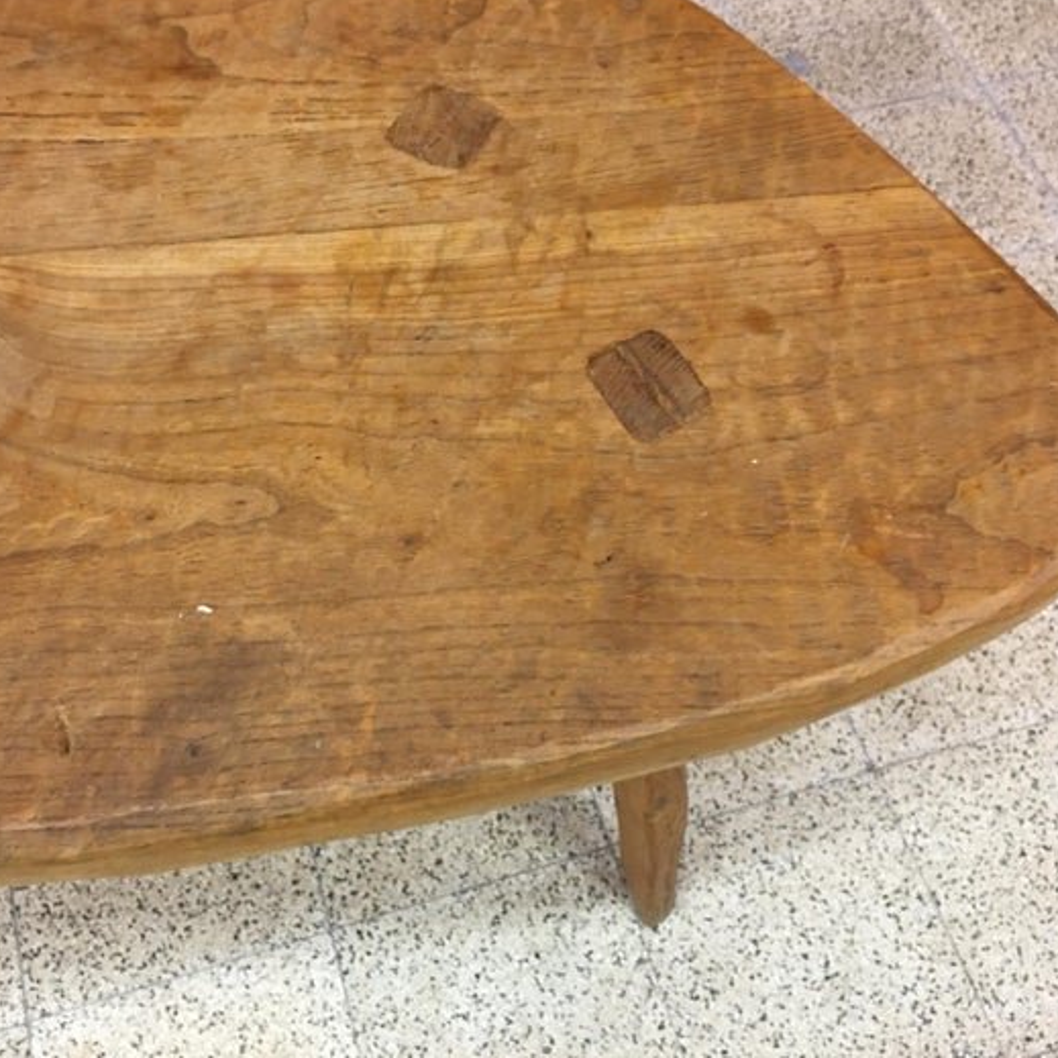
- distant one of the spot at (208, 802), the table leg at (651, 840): the table leg at (651, 840)
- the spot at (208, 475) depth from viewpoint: 1004 mm
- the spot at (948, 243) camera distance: 1054 mm
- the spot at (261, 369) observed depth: 1032 mm
